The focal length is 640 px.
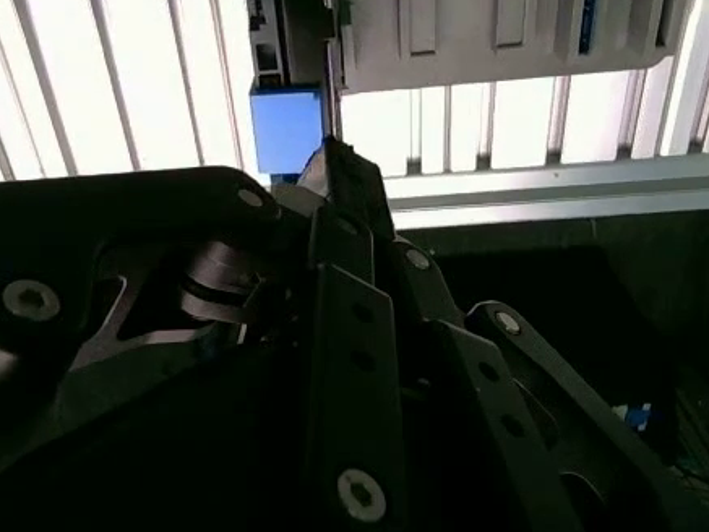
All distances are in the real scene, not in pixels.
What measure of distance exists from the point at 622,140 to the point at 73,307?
1.159 ft

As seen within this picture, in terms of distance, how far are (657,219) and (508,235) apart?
288mm

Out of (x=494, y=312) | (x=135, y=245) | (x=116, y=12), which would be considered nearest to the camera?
(x=135, y=245)

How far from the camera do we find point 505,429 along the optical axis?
3.35 inches

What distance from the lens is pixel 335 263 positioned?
0.106 meters

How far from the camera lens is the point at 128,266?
9.5 cm

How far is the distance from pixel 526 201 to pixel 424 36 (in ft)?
0.410

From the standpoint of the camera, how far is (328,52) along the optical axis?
18.0 centimetres

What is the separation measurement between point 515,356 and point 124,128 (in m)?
0.298

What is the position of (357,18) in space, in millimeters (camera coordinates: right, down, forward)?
(2, -122, 311)

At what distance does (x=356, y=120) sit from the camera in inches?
13.90

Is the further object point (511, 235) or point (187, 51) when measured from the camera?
point (511, 235)

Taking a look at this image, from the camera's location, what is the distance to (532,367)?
4.39 inches

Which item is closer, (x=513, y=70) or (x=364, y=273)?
(x=364, y=273)

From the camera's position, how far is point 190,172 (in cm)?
10.8

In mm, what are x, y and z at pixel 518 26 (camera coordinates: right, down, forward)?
(80, -117, 315)

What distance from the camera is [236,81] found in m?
0.336

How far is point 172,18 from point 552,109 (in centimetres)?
20.8

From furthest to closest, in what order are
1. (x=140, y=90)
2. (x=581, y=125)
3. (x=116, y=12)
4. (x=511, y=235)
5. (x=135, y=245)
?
(x=511, y=235) → (x=581, y=125) → (x=140, y=90) → (x=116, y=12) → (x=135, y=245)

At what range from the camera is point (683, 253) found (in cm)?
136.1

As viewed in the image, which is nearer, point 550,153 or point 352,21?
point 352,21

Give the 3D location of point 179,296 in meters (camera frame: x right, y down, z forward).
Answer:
(-0.030, 0.005, 0.109)

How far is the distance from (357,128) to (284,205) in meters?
0.236
